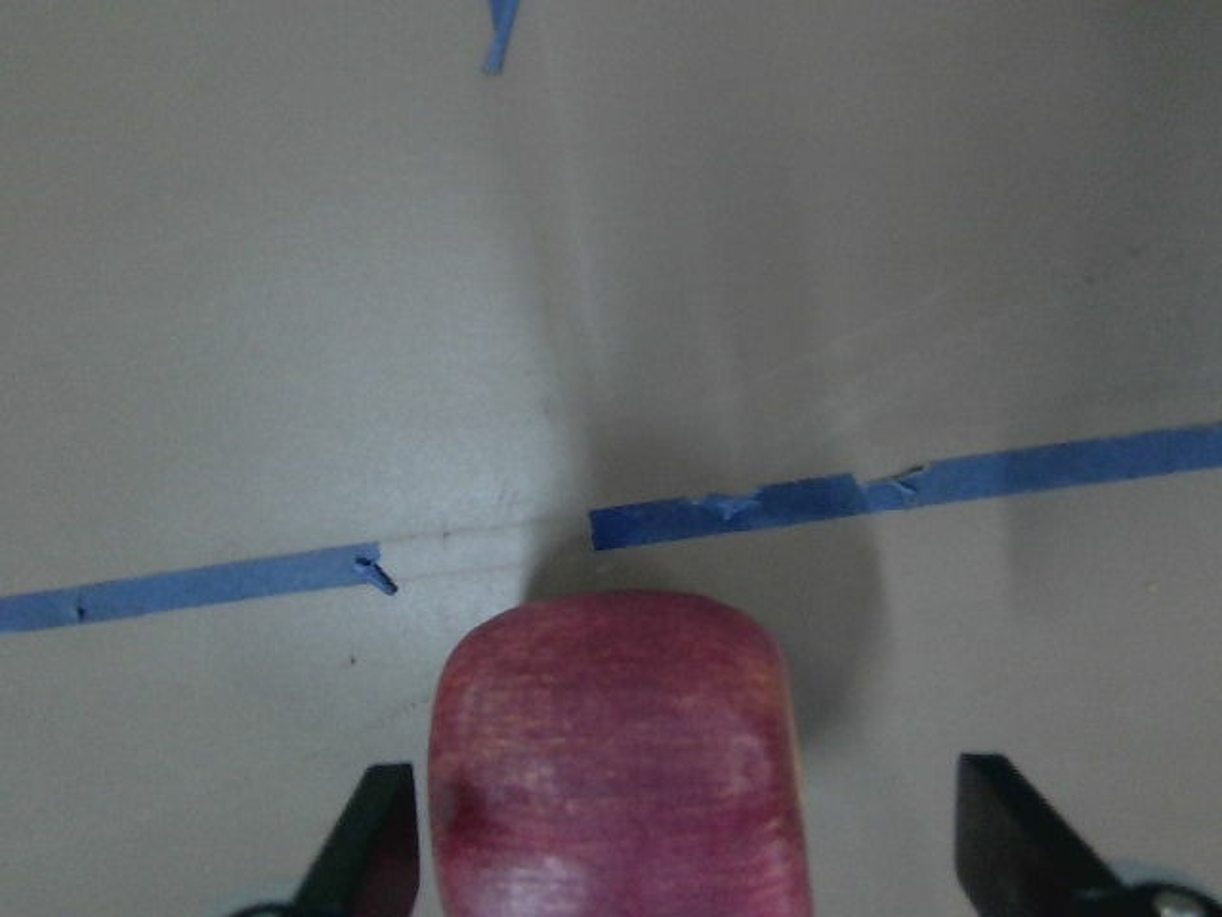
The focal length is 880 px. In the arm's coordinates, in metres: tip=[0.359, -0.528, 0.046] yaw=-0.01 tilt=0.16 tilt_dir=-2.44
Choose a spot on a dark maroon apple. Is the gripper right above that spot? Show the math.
Dark maroon apple: at (613, 755)
Where the gripper would land: (682, 784)
Offset right in the image ≈ -0.010 m
Offset up in the image ≈ 0.014 m
Image right, in the arm's axes = (cos(yaw), sin(yaw)) = (cos(-0.01), sin(-0.01)) = (1.000, -0.010)
Image up, in the arm's axes = (-sin(yaw), cos(yaw)) = (0.010, 1.000)
Move = offset right × image right + offset up × image up = -0.010 × (1.000, -0.010) + 0.014 × (0.010, 1.000) = (-0.010, 0.014) m
New position = tip + move = (0.359, -0.528) + (-0.010, 0.014) = (0.349, -0.514) m
Length of the move = √((-0.010)² + 0.014²) = 0.017 m
Lined up (within 0.02 m)? 0.017 < 0.02, so yes
